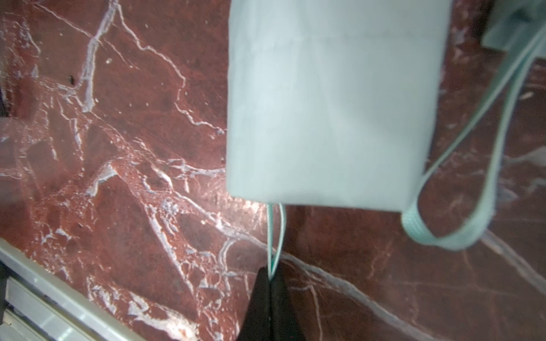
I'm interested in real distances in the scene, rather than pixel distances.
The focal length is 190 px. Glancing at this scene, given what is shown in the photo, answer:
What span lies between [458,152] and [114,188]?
17.8 cm

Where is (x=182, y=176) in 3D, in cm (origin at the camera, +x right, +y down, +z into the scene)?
(-4.8, 0.4, 10.7)

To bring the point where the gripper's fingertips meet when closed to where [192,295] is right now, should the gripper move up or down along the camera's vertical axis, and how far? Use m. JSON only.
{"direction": "down", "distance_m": 0.019}

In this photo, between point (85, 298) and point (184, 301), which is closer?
point (184, 301)

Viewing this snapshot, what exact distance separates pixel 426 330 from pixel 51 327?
251mm

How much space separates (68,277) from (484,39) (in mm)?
261

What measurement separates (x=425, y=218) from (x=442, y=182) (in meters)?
0.015

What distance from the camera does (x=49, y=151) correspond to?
13.3 centimetres

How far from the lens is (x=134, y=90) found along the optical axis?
11.0 cm

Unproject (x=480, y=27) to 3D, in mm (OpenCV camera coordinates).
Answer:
(76, -47, 69)

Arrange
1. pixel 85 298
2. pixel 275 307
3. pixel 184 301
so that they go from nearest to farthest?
1. pixel 275 307
2. pixel 184 301
3. pixel 85 298

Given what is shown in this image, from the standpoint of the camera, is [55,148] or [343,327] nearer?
[343,327]

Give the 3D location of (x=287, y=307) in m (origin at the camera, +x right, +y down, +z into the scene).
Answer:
(0.007, 0.046, 0.068)

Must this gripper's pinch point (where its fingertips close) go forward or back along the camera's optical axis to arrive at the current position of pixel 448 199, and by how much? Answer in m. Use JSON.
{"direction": "back", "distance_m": 0.019}

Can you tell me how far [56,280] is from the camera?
0.144 meters

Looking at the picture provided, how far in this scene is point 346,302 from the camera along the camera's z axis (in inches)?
3.55

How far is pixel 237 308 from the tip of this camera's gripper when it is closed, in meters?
0.031

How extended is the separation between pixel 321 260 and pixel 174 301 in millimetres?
93

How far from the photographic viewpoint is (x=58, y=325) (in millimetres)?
146

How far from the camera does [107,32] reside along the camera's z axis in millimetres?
111

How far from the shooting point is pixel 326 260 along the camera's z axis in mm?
91

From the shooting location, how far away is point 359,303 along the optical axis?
0.089 meters

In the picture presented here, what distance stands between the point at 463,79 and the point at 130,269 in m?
0.194

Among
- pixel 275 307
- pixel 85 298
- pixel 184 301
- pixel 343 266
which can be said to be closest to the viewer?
pixel 275 307

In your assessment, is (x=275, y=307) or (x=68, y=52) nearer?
(x=275, y=307)

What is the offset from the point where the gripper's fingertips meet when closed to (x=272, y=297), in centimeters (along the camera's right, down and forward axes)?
(0.1, -0.4, -2.2)

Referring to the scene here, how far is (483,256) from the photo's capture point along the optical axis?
75 mm
